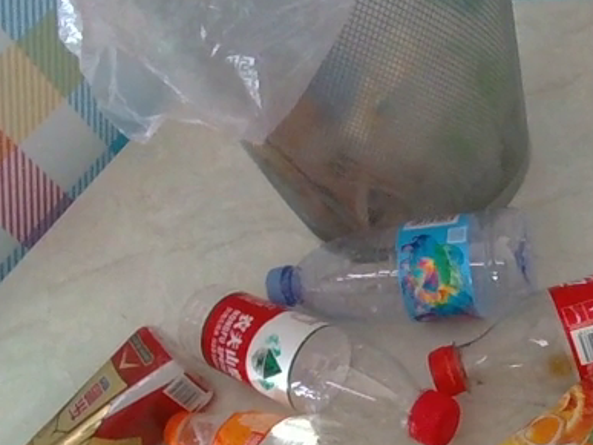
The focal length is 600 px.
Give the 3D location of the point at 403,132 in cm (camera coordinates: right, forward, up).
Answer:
(6.9, 38.4, 5.7)

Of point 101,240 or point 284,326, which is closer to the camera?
point 284,326

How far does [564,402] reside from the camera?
294mm

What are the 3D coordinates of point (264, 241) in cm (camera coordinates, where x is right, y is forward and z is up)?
(-2.9, 56.8, -1.8)

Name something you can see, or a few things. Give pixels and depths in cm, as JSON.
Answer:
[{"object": "bin", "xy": [426, 75], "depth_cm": 35.7}]

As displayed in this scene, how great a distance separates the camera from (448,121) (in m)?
0.389

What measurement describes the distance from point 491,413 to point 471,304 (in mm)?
69

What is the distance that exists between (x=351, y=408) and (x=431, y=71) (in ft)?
0.712

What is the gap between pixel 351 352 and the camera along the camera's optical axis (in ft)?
1.285

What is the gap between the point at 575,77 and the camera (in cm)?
52.8

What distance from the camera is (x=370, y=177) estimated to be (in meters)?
0.414

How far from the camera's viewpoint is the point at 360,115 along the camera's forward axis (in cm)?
36.8

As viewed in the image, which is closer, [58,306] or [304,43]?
[304,43]

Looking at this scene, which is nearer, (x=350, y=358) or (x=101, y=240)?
(x=350, y=358)

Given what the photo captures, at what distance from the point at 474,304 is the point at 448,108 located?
126 millimetres

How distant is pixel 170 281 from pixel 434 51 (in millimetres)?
350

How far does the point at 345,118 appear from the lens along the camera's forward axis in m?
0.370

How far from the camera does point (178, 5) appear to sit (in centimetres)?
30.0
